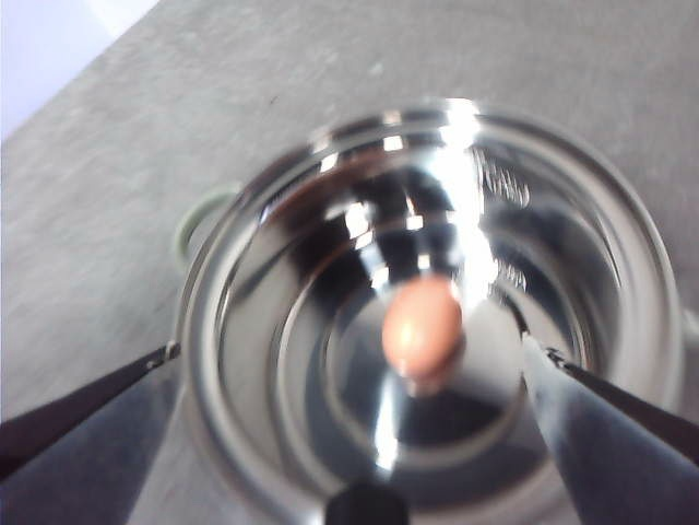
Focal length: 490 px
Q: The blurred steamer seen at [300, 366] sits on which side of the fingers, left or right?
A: left
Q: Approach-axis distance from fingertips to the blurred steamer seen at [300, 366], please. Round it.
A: 16 cm
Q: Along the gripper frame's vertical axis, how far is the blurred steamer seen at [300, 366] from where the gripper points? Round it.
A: 11 cm down
